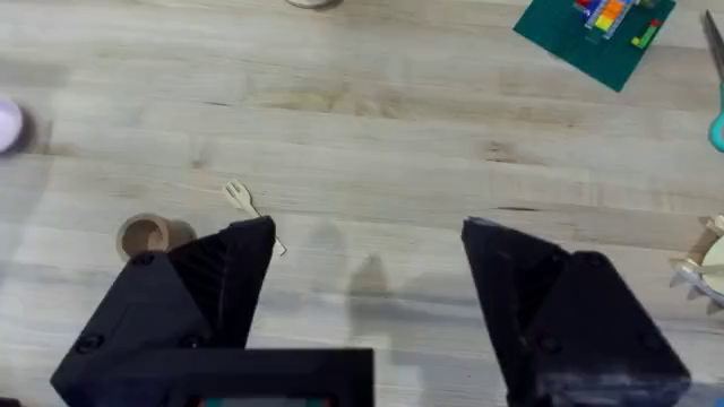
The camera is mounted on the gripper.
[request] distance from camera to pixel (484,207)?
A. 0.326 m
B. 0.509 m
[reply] B.
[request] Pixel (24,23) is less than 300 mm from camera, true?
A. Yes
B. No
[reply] B.
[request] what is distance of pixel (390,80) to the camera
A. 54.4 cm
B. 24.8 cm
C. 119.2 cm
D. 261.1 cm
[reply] A.
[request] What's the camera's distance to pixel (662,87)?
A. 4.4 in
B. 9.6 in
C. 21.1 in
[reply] C.
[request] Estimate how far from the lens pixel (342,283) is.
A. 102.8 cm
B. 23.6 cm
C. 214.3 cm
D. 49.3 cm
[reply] D.
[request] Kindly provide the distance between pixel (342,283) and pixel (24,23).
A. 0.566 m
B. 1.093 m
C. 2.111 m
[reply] A.
